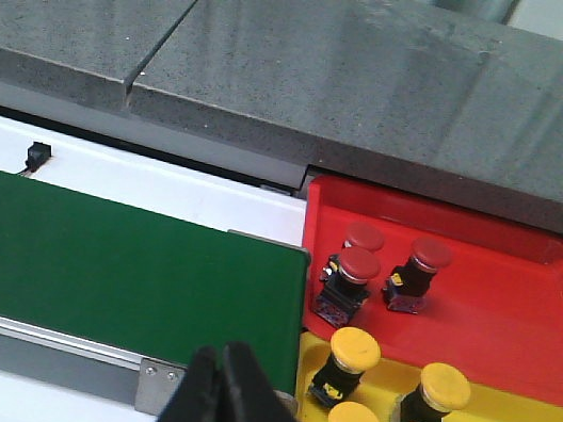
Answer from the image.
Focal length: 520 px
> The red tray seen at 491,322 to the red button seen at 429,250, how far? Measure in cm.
About 12.6 centimetres apart.
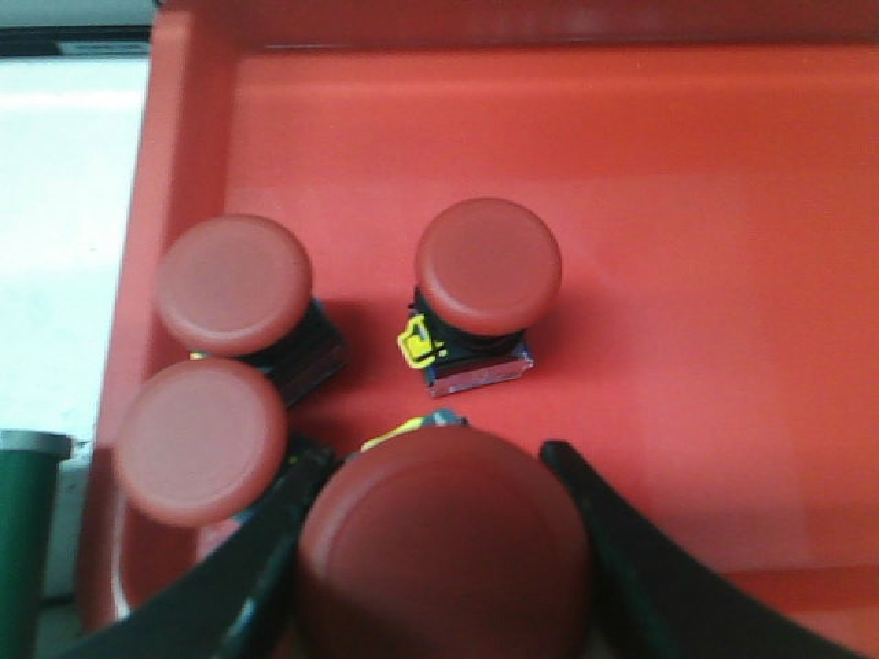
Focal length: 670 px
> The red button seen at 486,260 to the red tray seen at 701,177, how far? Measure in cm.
About 14.4 centimetres apart.
